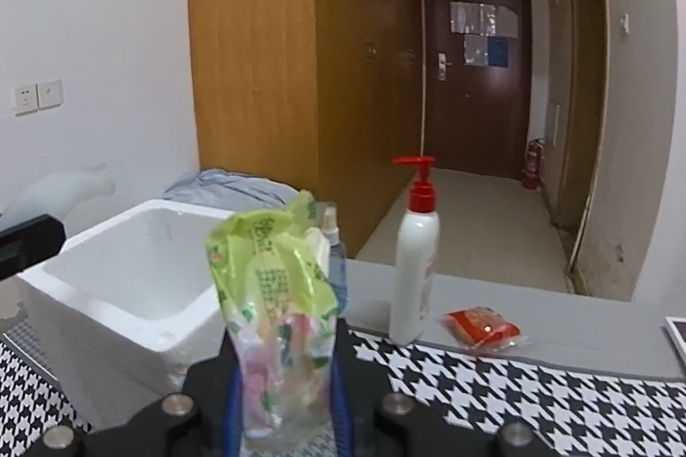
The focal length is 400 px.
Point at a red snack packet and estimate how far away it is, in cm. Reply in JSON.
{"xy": [481, 327], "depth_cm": 39.3}
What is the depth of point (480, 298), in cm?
47.8
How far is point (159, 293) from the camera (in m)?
0.402
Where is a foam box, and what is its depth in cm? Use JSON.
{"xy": [129, 278], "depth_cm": 36.2}
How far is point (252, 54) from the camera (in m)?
1.482
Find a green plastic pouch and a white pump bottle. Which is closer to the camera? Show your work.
Green plastic pouch: pixel (276, 297), depth: about 11.2 cm
White pump bottle: pixel (416, 265), depth: about 37.4 cm
Depths: 11.2 < 37.4
Closer to the camera: green plastic pouch
